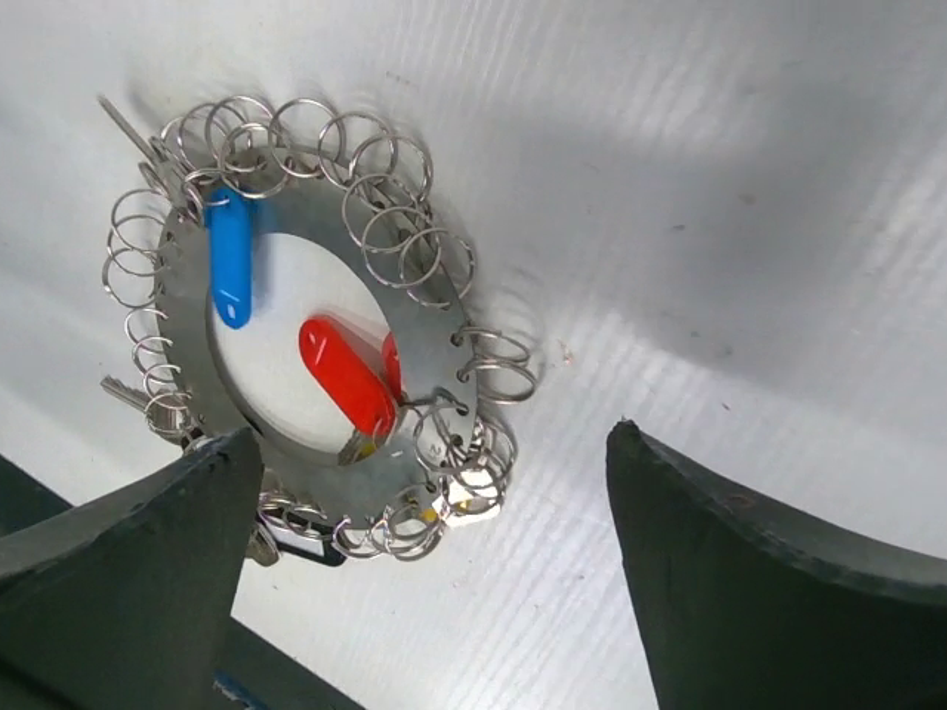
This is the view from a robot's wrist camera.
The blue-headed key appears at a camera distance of twenty-one centimetres.
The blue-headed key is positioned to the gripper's left.
